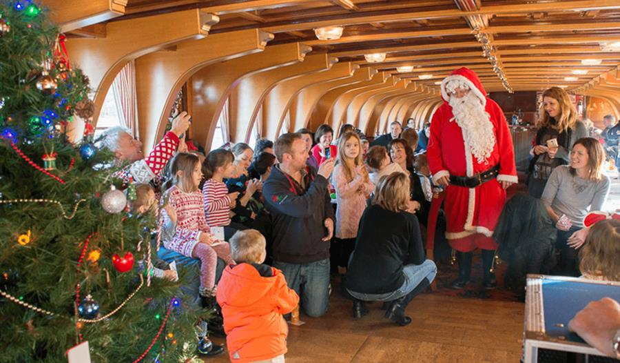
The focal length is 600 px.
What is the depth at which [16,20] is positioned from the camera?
187 centimetres

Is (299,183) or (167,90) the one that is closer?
(299,183)

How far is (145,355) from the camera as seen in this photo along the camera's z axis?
2338mm

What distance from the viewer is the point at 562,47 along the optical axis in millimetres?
7953

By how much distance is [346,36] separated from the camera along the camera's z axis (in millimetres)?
6188

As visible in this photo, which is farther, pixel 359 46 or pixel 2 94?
pixel 359 46

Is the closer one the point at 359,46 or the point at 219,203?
the point at 219,203

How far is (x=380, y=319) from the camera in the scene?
414 centimetres

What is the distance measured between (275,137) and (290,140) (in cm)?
467

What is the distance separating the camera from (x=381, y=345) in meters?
3.63

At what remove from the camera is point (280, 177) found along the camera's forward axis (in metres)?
3.99

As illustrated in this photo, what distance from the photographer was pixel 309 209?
395 cm

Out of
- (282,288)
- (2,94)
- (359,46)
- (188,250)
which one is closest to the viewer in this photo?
(2,94)

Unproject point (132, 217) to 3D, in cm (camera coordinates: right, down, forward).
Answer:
(-66, 13, 221)

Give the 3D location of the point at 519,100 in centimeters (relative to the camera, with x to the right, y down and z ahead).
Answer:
(900, -347, 2566)

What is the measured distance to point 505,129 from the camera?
15.5 ft

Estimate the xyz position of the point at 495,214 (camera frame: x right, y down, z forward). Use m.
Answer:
(1.45, 0.26, 4.67)

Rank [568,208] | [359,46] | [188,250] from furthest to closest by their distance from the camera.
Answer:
[359,46]
[568,208]
[188,250]

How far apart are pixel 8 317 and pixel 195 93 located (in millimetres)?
4966

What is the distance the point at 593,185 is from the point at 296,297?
2563mm

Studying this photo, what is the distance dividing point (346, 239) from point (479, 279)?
3.91 feet

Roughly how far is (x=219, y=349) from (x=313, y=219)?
3.56 feet

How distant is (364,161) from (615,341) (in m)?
4.25
